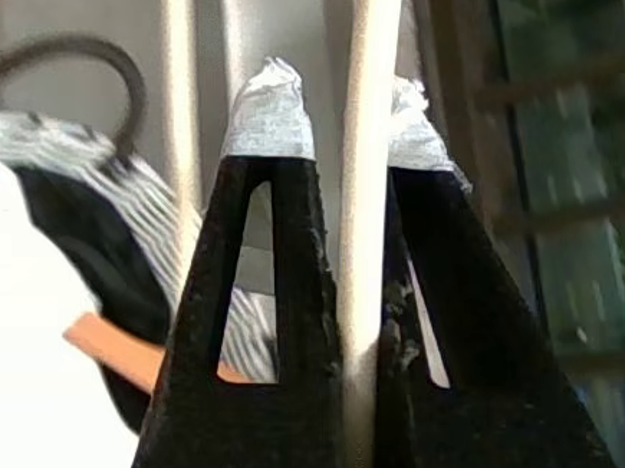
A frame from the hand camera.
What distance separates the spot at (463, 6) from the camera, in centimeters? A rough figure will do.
The camera is 91 cm from the spot at (463, 6).

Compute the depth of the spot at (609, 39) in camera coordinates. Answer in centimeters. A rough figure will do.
Estimated at 82 cm.

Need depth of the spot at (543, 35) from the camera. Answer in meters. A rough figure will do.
Roughly 0.87 m.

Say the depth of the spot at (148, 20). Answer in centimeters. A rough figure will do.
Roughly 112 cm.

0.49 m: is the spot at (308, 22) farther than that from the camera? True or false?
True.

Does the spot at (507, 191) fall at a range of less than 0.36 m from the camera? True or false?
False.

